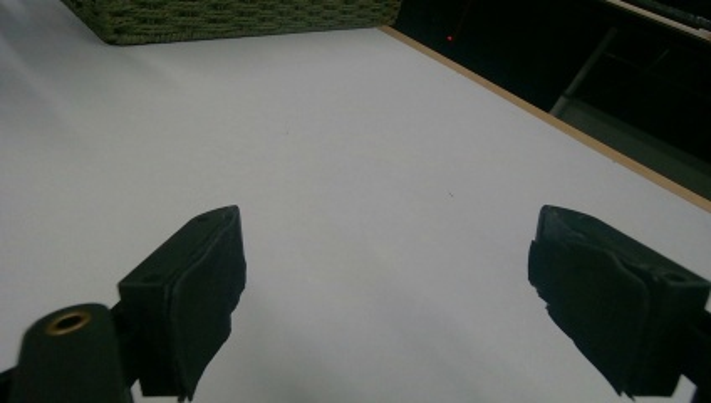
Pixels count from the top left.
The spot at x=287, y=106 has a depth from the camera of 11.2 inches.
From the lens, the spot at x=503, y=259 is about 8.7 inches away.
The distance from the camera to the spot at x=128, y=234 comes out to 6.5 inches.
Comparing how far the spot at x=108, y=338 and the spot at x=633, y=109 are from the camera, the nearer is the spot at x=108, y=338.
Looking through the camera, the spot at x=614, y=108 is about 56.1 inches away.
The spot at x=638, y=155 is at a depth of 54.9 inches.
